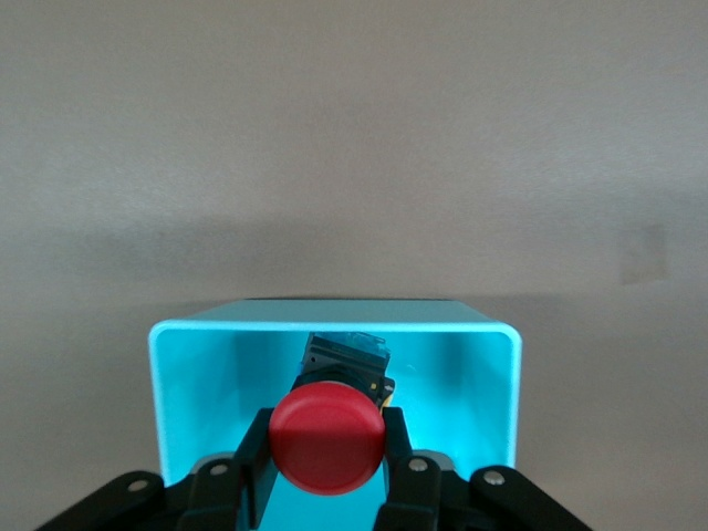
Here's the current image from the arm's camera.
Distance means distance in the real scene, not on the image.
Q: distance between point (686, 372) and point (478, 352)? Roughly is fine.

About 12 centimetres

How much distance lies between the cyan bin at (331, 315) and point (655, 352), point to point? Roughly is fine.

About 18 centimetres

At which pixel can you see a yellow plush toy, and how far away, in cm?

No yellow plush toy visible

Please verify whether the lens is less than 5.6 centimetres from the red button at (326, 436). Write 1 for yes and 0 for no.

0

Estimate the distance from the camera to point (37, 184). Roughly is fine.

About 23 centimetres

